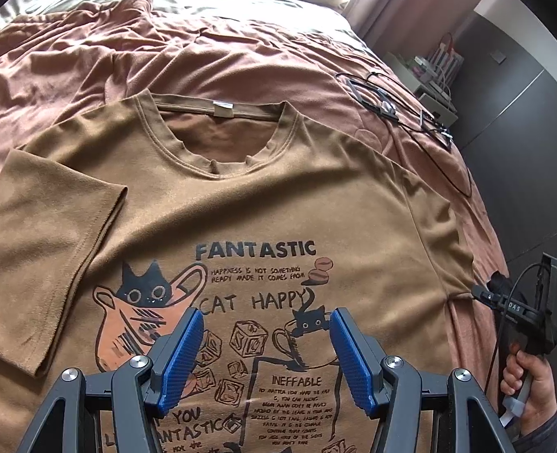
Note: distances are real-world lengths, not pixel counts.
How far off is point <53, 229> from point <303, 428>? A rough figure will do.
Answer:
Best guess: 27 cm.
Point <66, 218> is how far from the camera? A rough figure will do.
Answer:
17 cm from the camera.
Looking at this photo, is point <213, 147> farther from the camera than point <201, 384>? Yes or no?
Answer:
Yes
distance camera point <303, 428>
A rough figure will do.
Answer:
Estimated at 15 cm.
Pick the nearer of point <168, 372> and point <216, 49>.
Answer:
Point <168, 372>, it seems.
Point <201, 384> to point <66, 218>, how far? A rough figure will do.
Answer:
My estimate is 18 cm.
Tell me the distance between the camera and point <53, 229>. A rough figure will do.
Answer:
15 cm.
